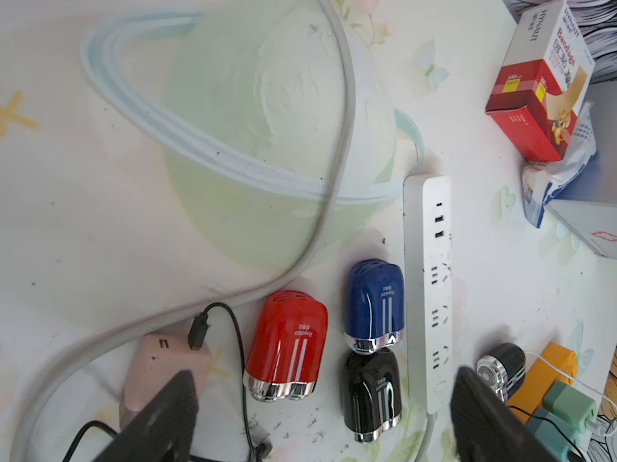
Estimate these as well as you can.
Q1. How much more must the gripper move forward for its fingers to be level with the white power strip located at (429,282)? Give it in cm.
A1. Approx. 19.0 centimetres.

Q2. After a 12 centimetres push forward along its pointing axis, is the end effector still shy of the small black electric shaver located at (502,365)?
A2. yes

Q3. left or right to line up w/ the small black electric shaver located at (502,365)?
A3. I'd say right.

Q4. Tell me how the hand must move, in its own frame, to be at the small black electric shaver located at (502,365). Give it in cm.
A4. The gripper should go 20.7 centimetres to the right, 26.0 centimetres down and 21.3 centimetres forward.

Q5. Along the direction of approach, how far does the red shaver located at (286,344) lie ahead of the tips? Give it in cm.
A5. Around 10.6 centimetres to go.

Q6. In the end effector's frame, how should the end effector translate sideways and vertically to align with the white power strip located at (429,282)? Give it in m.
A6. The sideways and vertical offset from the gripper's axis to the white power strip located at (429,282) is 0.096 metres to the right and 0.124 metres down.

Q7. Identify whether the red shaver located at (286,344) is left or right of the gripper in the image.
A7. Left, I think.

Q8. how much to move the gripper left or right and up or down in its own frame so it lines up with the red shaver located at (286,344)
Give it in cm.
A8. Aligning the claw with the red shaver located at (286,344) in the gripper's own frame takes 2.9 centimetres to the left and 10.4 centimetres down.

